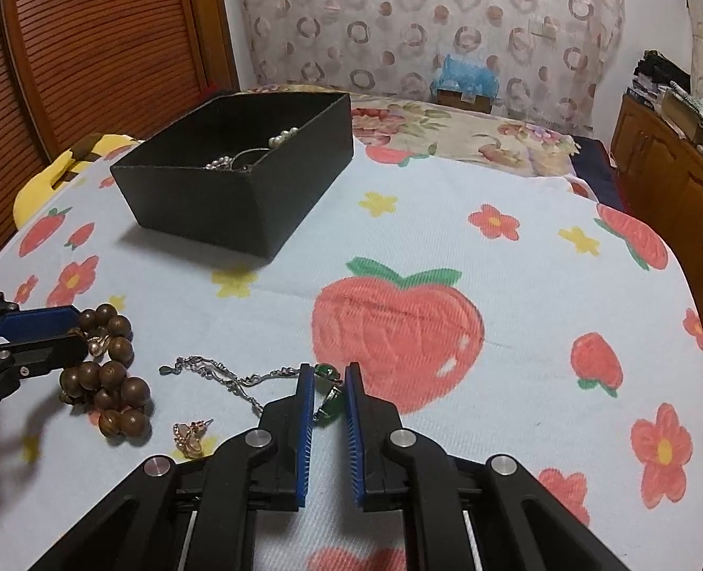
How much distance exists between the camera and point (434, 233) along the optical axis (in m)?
0.188

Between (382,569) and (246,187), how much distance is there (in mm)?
167

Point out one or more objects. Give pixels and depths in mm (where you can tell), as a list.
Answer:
- small rose-gold earring [192, 433]: 114 mm
- silver chain [230, 378]
- slatted wooden door [64, 44]

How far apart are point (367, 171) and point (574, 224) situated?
0.531 ft

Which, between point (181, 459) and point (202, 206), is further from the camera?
point (202, 206)

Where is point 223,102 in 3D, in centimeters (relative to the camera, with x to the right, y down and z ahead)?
(-11.2, -16.6, 24.3)

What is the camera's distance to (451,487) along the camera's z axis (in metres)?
0.061

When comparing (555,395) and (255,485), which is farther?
(555,395)

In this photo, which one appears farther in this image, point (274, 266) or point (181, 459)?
point (274, 266)

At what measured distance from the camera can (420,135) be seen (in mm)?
950

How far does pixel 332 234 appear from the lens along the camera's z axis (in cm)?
19.1

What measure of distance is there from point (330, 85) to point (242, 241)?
2117mm

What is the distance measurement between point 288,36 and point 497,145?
1610mm

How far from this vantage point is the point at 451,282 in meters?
0.163

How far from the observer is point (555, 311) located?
148 mm

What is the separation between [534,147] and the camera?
3.004ft

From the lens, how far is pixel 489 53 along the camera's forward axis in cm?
140.1

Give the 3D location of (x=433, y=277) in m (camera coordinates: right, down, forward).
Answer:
(0.043, -0.004, 0.166)
